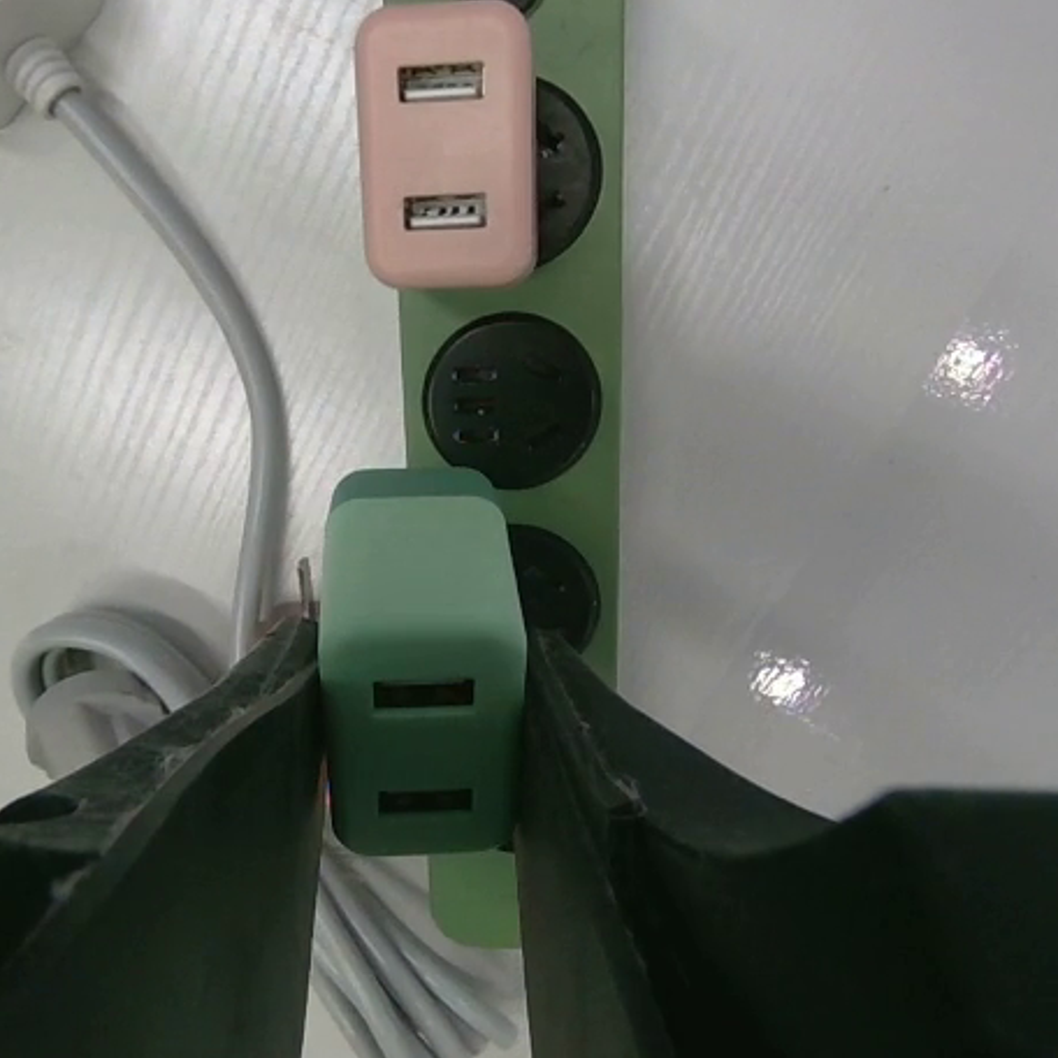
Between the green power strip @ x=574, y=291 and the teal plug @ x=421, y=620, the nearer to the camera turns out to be the teal plug.
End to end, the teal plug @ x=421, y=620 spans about 5.6 centimeters.
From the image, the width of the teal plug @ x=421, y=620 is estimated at 2.5 centimeters.
